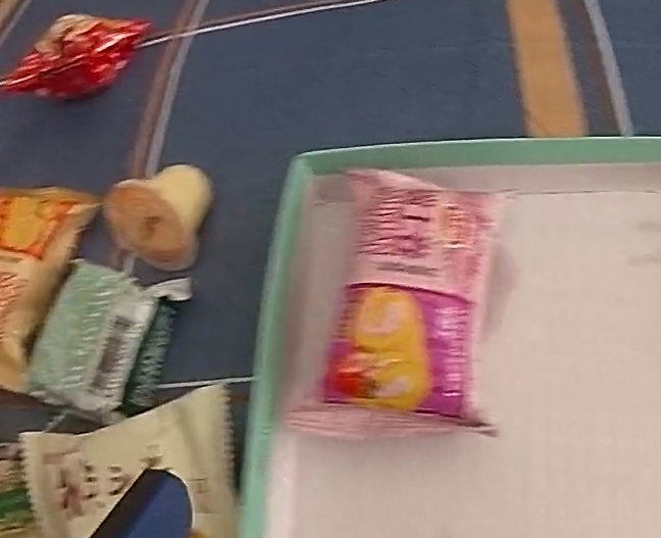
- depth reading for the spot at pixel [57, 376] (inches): 9
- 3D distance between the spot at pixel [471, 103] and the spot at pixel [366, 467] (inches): 7
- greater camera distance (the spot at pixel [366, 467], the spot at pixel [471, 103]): spot at pixel [471, 103]
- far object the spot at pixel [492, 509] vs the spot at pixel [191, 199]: spot at pixel [191, 199]
